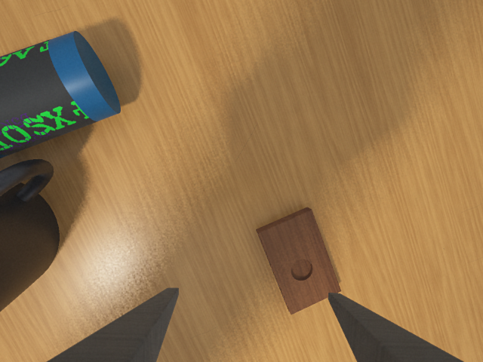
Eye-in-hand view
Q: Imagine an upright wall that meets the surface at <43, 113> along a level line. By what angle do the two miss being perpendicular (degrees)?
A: 39
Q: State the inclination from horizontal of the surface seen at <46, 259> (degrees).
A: 87
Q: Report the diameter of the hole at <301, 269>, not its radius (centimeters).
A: 1.9
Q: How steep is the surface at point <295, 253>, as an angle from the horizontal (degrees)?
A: 0
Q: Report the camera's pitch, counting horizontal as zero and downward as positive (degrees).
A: 79
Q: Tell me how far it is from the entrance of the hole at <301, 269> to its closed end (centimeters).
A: 0.4
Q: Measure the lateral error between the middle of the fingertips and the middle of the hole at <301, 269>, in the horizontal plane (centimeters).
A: 6.7
